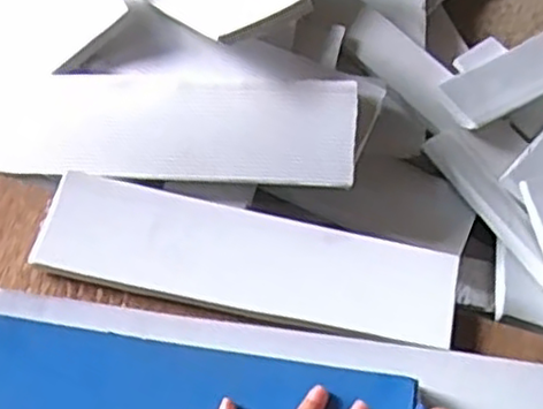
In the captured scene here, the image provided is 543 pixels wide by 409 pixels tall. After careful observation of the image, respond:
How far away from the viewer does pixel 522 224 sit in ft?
1.914

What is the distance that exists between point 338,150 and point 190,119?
0.374ft

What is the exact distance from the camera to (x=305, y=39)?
2.117ft

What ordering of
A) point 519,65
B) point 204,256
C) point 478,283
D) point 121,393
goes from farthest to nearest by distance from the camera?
point 519,65 > point 478,283 > point 204,256 > point 121,393

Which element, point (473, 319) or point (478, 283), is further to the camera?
point (478, 283)

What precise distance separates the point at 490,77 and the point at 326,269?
0.793ft

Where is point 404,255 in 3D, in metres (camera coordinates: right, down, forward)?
(0.091, 0.035, 0.533)

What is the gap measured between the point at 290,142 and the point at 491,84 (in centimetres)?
19.8

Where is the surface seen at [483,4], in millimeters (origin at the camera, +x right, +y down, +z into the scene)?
(215, -202, 784)

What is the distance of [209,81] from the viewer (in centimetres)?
58.4

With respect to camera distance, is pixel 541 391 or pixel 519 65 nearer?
pixel 541 391

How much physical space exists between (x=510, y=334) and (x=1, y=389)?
32.9 cm

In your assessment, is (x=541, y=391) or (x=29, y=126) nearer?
(x=541, y=391)

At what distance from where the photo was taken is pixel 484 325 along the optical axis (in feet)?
1.726

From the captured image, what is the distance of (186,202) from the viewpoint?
1.818 ft

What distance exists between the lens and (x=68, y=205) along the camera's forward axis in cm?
54.9

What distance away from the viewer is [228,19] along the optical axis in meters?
0.599

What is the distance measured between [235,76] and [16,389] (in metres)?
0.265

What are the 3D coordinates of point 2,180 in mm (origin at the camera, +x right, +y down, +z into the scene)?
(-196, -18, 573)

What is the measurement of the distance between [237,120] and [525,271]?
238mm

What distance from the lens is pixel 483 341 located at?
1.708ft

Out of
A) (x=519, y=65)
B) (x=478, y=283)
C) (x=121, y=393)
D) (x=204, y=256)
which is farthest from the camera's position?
(x=519, y=65)

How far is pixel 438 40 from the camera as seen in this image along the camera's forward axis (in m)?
0.714
